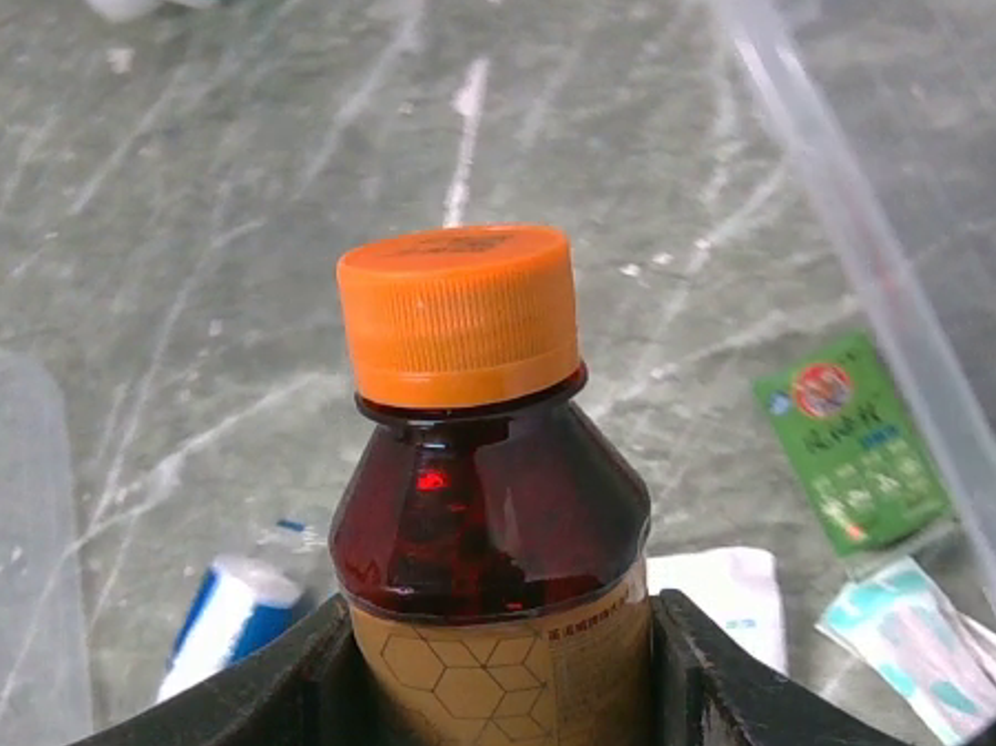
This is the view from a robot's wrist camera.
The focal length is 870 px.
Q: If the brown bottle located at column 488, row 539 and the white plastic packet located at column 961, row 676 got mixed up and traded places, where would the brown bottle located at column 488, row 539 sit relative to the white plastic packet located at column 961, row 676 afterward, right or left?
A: Right.
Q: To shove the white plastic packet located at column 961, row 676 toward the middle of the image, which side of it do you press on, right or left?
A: Right.
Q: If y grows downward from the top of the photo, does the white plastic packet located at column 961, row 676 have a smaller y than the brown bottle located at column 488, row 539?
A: No.
